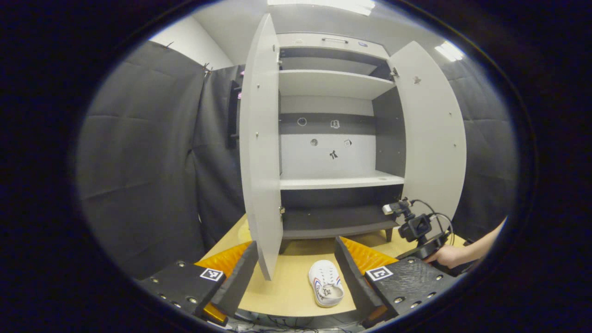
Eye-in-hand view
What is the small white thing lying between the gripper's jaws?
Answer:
a shoe
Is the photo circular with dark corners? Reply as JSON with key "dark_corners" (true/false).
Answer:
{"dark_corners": true}
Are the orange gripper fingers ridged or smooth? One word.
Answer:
Ridged
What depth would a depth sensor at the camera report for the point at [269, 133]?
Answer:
31.5 centimeters, roughly.
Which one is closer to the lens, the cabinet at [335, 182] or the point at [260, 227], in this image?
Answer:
The point at [260, 227] is closer to the camera.
